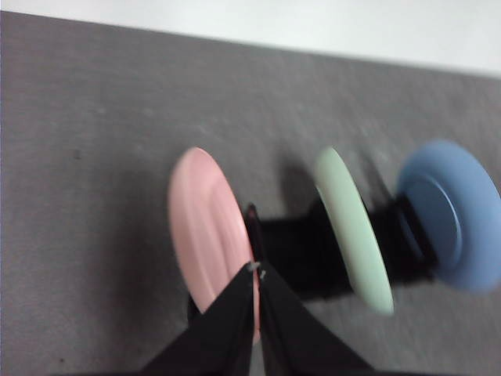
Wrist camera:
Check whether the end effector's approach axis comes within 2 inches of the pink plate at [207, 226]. Nope.
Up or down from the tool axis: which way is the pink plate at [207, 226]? Down.
